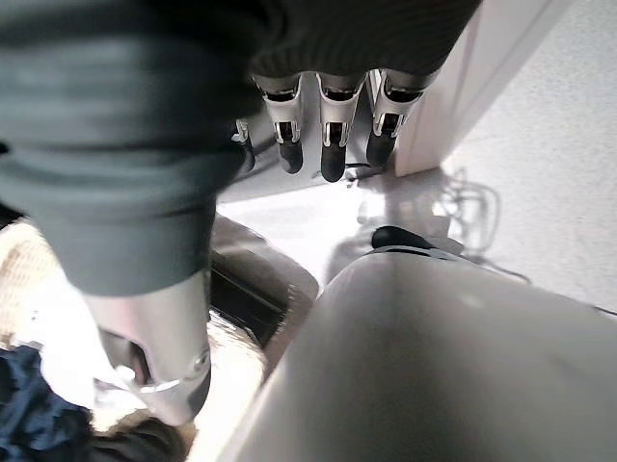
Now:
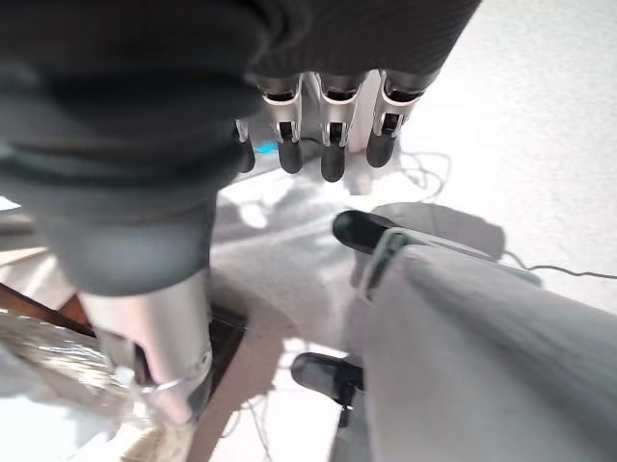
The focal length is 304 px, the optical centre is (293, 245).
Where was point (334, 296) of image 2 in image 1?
hidden
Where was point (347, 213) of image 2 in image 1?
[386, 228]
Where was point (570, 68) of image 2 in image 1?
[605, 125]
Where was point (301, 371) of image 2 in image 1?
hidden
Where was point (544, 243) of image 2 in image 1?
[563, 278]
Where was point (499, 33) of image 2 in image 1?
[544, 87]
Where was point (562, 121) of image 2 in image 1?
[593, 171]
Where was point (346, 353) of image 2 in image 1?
hidden
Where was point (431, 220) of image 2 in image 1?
[461, 244]
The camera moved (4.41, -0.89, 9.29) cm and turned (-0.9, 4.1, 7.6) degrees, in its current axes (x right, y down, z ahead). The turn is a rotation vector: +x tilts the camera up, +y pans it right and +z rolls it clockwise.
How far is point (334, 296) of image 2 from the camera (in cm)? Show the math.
Match in image 1: hidden, so can't triangulate
Estimated depth ≈ 59.8 cm
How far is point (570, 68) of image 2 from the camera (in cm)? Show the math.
Match in image 1: (605, 125)
Lens distortion: small
Without the rotation = (605, 125) rotated by (0.9, -4.1, -7.6) degrees = (548, 91)
Shift in y = 91 - 68 = 23 px
Pixels from centre = 91 - 245 = -154 px
Depth = (focal length * move down - pixels from centre * move ahead) / shift = (304 * (-0.89) - (-154) * 9.29) / 23 = (-270.56 - (-1430.66)) / 23 = 1160.1 / 23 = 50.4 cm
